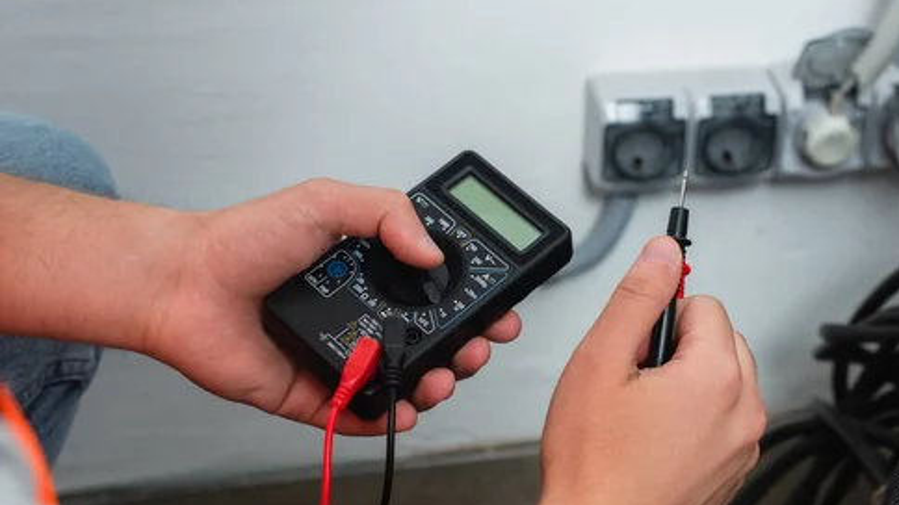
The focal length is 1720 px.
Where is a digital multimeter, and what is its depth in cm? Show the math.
Location: (435, 297)
Edge pixels: (290, 353), (547, 212)
Size in pixels = √((547 − 290)² + (353 − 212)²) = 293 px
True size ≈ 11.8 cm
Depth = focal length × true size / size in pixels = 1720 × 11.8 / 293 = 69.3 cm
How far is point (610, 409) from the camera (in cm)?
62.1
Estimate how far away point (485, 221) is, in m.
0.71
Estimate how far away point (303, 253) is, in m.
0.70
